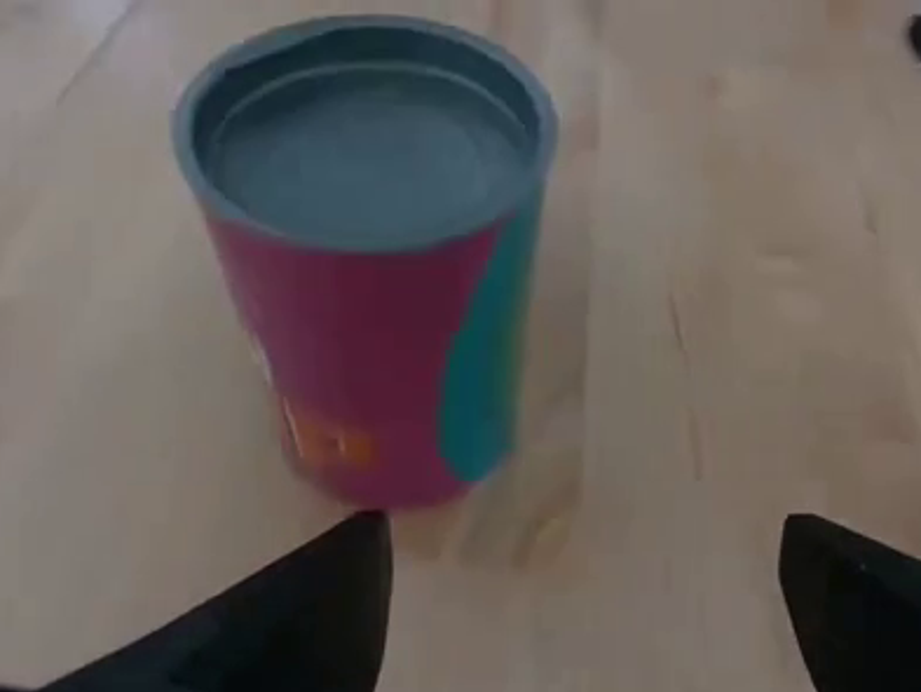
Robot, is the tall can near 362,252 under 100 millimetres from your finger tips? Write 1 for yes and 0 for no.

1

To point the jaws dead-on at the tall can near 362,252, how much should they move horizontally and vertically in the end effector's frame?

left 36 millimetres, then up 40 millimetres

